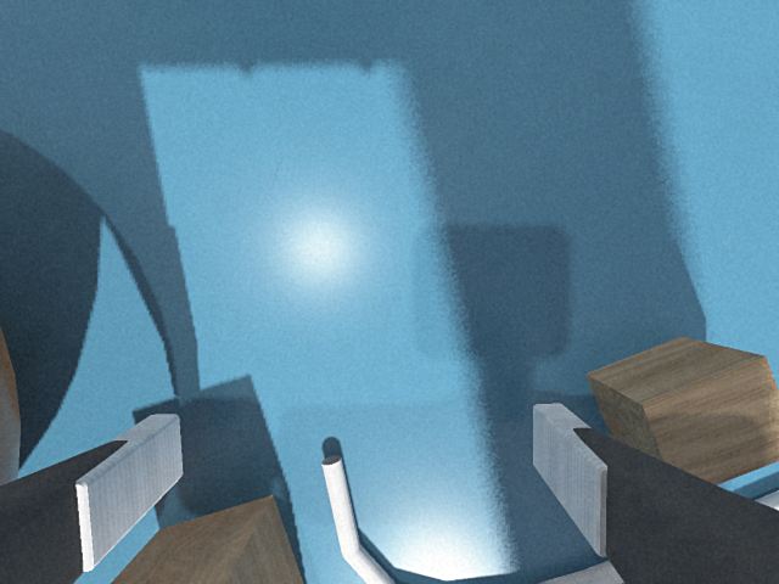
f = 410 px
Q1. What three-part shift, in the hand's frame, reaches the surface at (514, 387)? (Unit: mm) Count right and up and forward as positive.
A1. +49, +10, +16

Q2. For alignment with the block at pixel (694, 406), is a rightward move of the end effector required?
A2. Yes.

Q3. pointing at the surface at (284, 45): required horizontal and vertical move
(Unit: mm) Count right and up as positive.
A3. -23, +116

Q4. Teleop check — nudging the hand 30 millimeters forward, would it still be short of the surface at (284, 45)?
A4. No.

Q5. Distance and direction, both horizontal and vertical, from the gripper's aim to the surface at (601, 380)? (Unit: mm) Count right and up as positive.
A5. +72, +15

